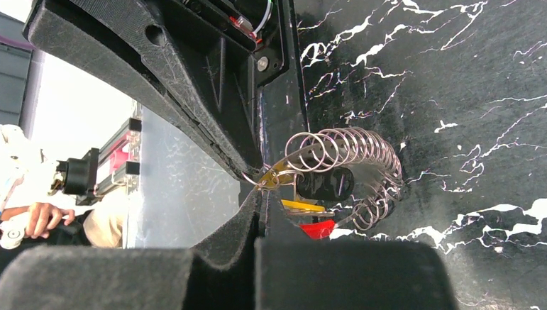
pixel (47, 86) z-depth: 178 cm
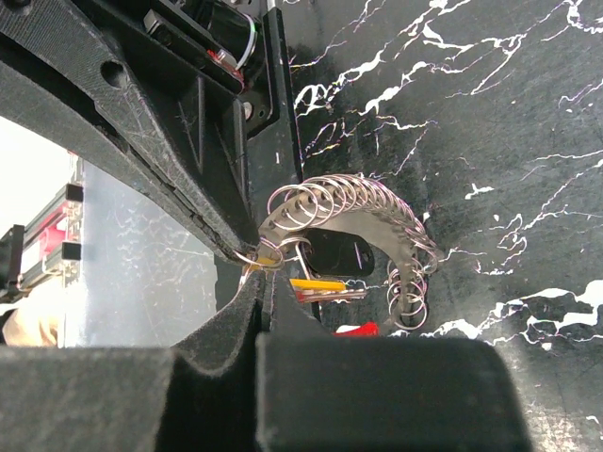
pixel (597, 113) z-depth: 21 cm
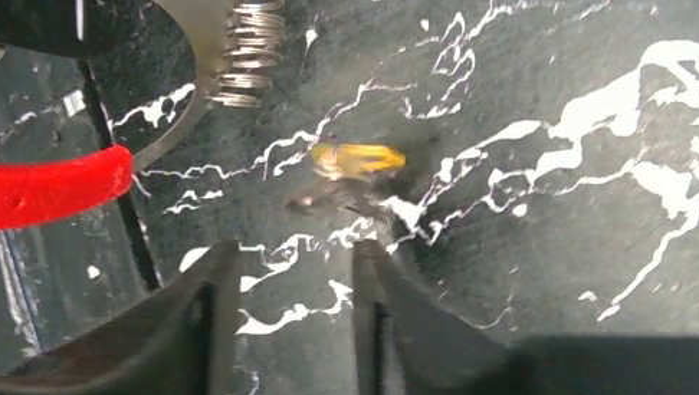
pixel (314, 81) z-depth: 23 cm
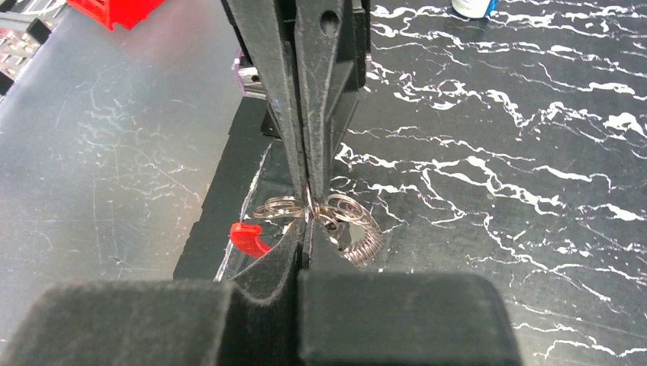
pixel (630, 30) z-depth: 46 cm
